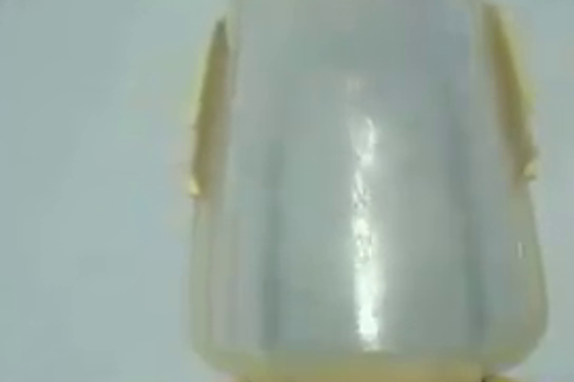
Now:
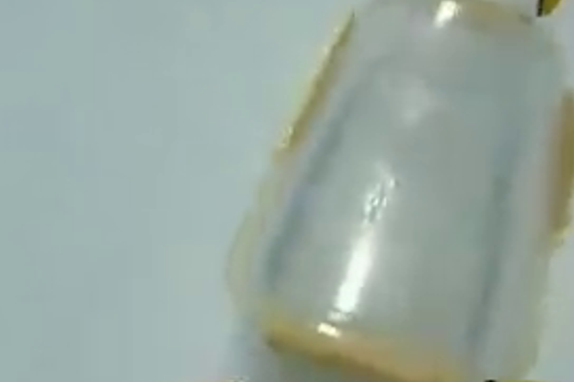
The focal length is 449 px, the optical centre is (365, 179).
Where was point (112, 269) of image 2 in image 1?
[129, 361]
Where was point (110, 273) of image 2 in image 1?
[129, 366]
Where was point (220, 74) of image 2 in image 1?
[152, 139]
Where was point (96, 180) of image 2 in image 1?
[82, 286]
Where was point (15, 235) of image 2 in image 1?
[35, 365]
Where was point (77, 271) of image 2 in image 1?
[100, 375]
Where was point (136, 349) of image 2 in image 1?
out of view
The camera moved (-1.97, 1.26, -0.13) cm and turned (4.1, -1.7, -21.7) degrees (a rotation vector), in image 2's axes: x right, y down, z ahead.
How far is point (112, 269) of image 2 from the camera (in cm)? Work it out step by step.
In image 1: (129, 361)
Lens distortion: too large to triangulate
Depth: about 19.9 cm
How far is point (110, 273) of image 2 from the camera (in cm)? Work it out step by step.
In image 1: (129, 366)
Lens distortion: too large to triangulate
Depth: about 19.8 cm
